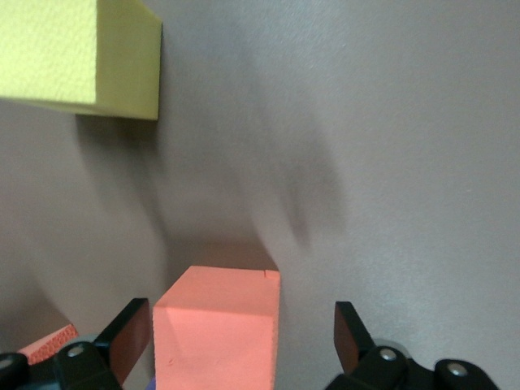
[request] Fingertips: closer than 0.3 inches to the orange block at pixel (215, 320)?
1) No 2) Yes
[reply] 1
[request] What horizontal-and-vertical displacement aligns the gripper with the yellow block at pixel (76, 56)?
1) right by 2.8 inches, then up by 5.0 inches 2) left by 2.8 inches, then up by 5.0 inches 3) right by 2.8 inches, then down by 5.0 inches 4) left by 2.8 inches, then down by 5.0 inches
[reply] 2
